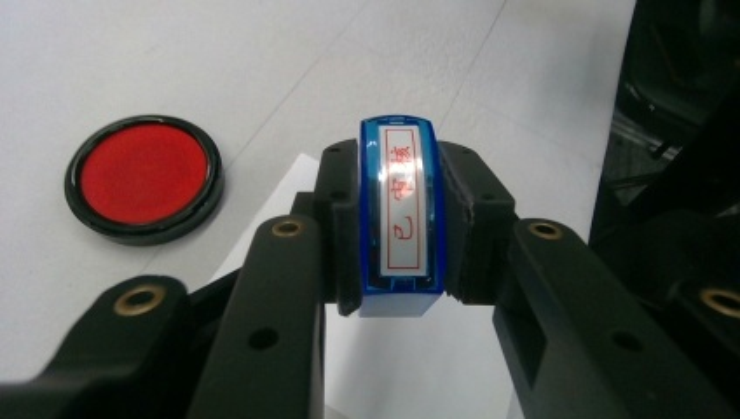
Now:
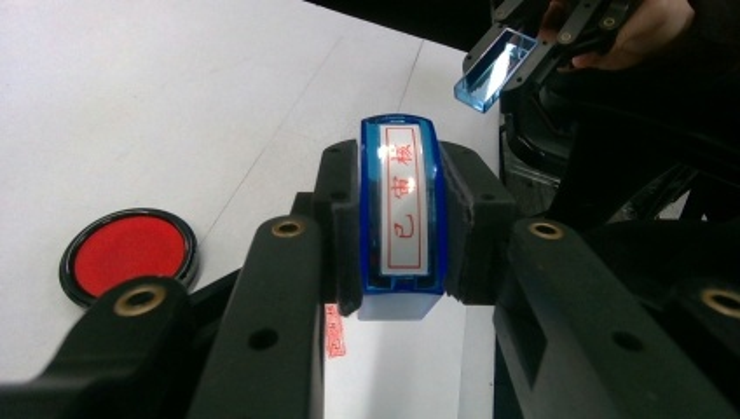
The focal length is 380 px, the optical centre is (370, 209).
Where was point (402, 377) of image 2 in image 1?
[445, 369]
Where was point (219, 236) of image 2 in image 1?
[250, 161]
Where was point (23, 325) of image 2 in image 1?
[25, 234]
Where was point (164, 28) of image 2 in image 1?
out of view
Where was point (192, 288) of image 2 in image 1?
[212, 220]
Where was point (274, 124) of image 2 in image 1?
[334, 30]
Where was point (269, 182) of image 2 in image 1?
[318, 101]
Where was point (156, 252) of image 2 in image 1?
[172, 171]
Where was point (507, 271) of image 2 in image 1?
on the gripper
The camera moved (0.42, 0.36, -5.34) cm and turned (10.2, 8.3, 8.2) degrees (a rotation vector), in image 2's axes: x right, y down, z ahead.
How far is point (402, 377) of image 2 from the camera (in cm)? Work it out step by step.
In image 1: (445, 369)
Lens distortion: small
Without the rotation = (445, 369) rotated by (-10.2, -8.3, -8.2) degrees = (422, 441)
Shift in y = 441 - 377 = 64 px
Pixels from centre = 441 - 209 = 232 px
Depth = (focal length × move down - pixels from centre × move ahead) / shift = (380 × 0.36 - 232 × (-5.34)) / 64 = (136.8 - (-1238.88)) / 64 = 1375.68 / 64 = 21.5 cm
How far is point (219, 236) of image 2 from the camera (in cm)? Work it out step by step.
In image 1: (250, 161)
Lens distortion: small
Without the rotation = (250, 161) rotated by (-10.2, -8.3, -8.2) degrees = (185, 251)
Shift in x = 185 - 219 = -34 px
Pixels from centre = 185 - 370 = -185 px
Depth = (focal length × move right - pixels from centre × move ahead) / shift = (380 × 0.42 - (-185) × (-5.34)) / (-34) = (159.6 - 987.9) / (-34) = -828.3 / (-34) = 24.4 cm
